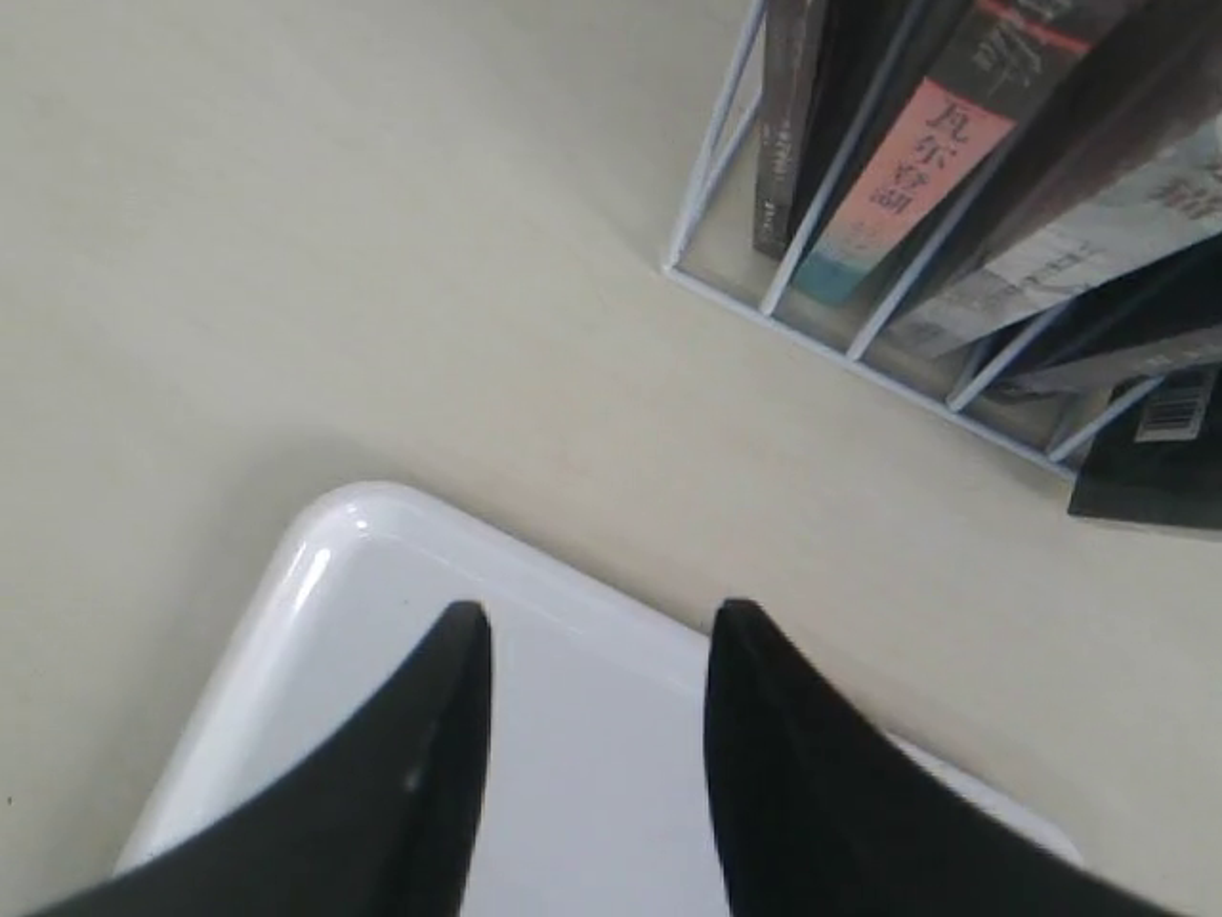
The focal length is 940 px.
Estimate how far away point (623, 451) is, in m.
0.30
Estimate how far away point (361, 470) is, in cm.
30.1
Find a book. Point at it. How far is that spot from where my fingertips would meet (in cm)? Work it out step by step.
Where the fingertips would meet: pixel (602, 669), depth ≈ 12.0 cm
Book: pixel (1012, 48), depth ≈ 13.8 cm
Ahead = object depth − fingertip depth = 13.8 − 12.0 = 1.8 cm
Right of the fingertips ≈ 5.9 cm
Down from the fingertips ≈ -8.6 cm
Total distance = √(ahead² + right² + down²) = √(1.8² + 5.9² + (-8.6)²) = 10.6 cm
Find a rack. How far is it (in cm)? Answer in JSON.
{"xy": [1058, 449], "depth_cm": 28.3}
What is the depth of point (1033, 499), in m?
0.29
